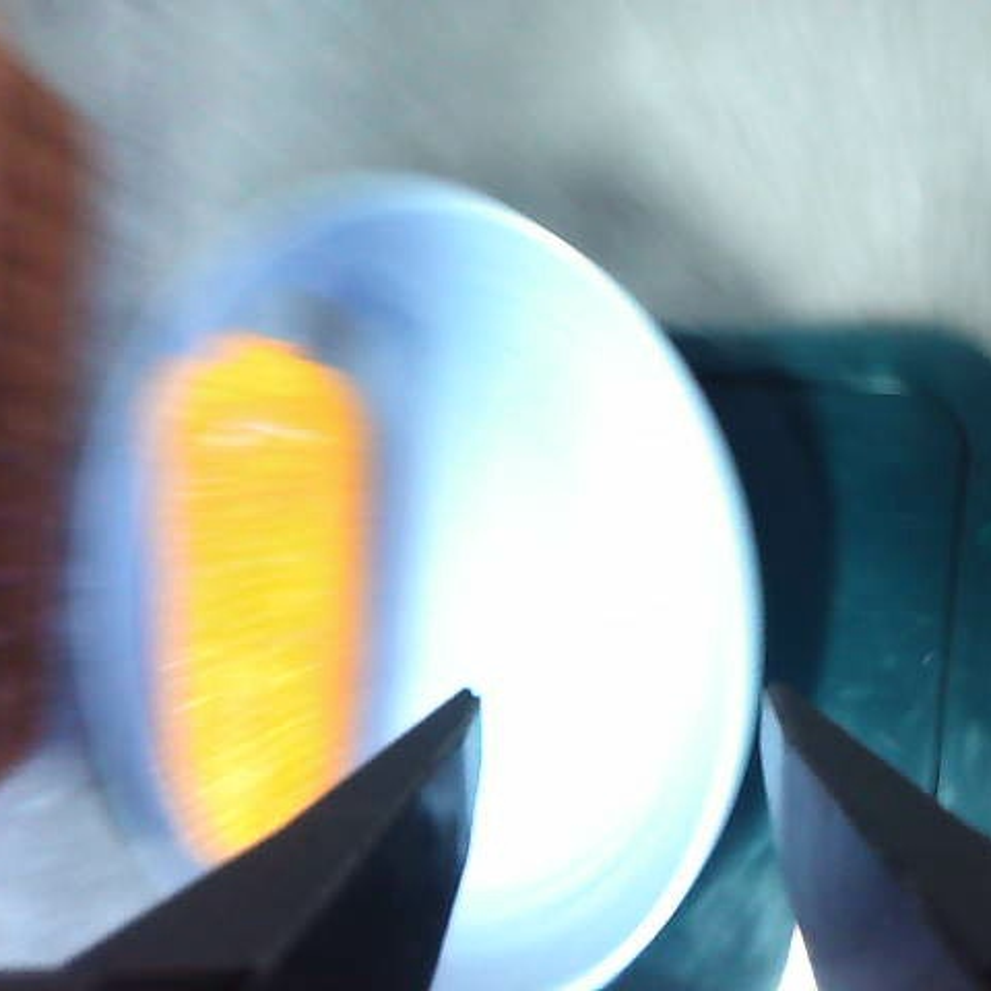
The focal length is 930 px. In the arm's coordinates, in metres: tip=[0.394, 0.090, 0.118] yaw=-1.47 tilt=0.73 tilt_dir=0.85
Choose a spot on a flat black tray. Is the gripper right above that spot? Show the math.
Flat black tray: pixel (913, 560)
Spot straight below the gripper: (833, 684)
Gap right in the image ≈ 0.018 m
Gap up in the image ≈ 0.025 m
Image right, in the arm's axes = (cos(yaw), sin(yaw)) = (cos(-1.47), sin(-1.47)) = (0.101, -0.995)
Image up, in the arm's axes = (-sin(yaw), cos(yaw)) = (0.995, 0.101)
Move = gap right × image right + gap up × image up = 0.018 × (0.101, -0.995) + 0.025 × (0.995, 0.101) = (0.027, -0.015) m
New position = tip + move = (0.394, 0.090) + (0.027, -0.015) = (0.421, 0.075) m
Distance to move = √(0.027² + (-0.015)²) = 0.031 m
Lined up (within 0.02 m)? 0.031 ≥ 0.02, so no
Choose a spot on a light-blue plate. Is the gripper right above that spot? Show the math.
Light-blue plate: pixel (564, 622)
Spot straight below the gripper: (833, 684)
Gap right in the image ≈ -0.063 m
Gap up in the image ≈ 0.012 m
Image right, in the arm's axes = (cos(yaw), sin(yaw)) = (cos(-1.47), sin(-1.47)) = (0.101, -0.995)
Image up, in the arm's axes = (-sin(yaw), cos(yaw)) = (0.995, 0.101)
Move = gap right × image right + gap up × image up = -0.063 × (0.101, -0.995) + 0.012 × (0.995, 0.101) = (0.006, 0.064) m
New position = tip + move = (0.394, 0.090) + (0.006, 0.064) = (0.400, 0.154) m
Distance to move = √(0.006² + 0.064²) = 0.064 m
Lined up (within 0.02 m)? 0.064 ≥ 0.02, so no
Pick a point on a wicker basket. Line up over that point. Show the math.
Wicker basket: pixel (5, 413)
Spot straight below the gripper: (833, 684)
Gap right in the image ≈ -0.252 m
Gap up in the image ≈ 0.076 m
Image right, in the arm's axes = (cos(yaw), sin(yaw)) = (cos(-1.47), sin(-1.47)) = (0.101, -0.995)
Image up, in the arm's axes = (-sin(yaw), cos(yaw)) = (0.995, 0.101)
Move = gap right × image right + gap up × image up = -0.252 × (0.101, -0.995) + 0.076 × (0.995, 0.101) = (0.050, 0.258) m
New position = tip + move = (0.394, 0.090) + (0.050, 0.258) = (0.444, 0.348) m
Distance to move = √(0.050² + 0.258²) = 0.263 m
Lined up already (within 0.02 m)? 0.263 ≥ 0.02, so no
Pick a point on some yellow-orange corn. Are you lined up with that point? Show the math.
Yellow-orange corn: pixel (254, 581)
Spot straight below the gripper: (833, 684)
Gap right in the image ≈ -0.120 m
Gap up in the image ≈ 0.021 m
Image right, in the arm's axes = (cos(yaw), sin(yaw)) = (cos(-1.47), sin(-1.47)) = (0.101, -0.995)
Image up, in the arm's axes = (-sin(yaw), cos(yaw)) = (0.995, 0.101)
Move = gap right × image right + gap up × image up = -0.120 × (0.101, -0.995) + 0.021 × (0.995, 0.101) = (0.009, 0.122) m
New position = tip + move = (0.394, 0.090) + (0.009, 0.122) = (0.403, 0.212) m
Distance to move = √(0.009² + 0.122²) = 0.122 m
Lined up (within 0.02 m)? 0.122 ≥ 0.02, so no
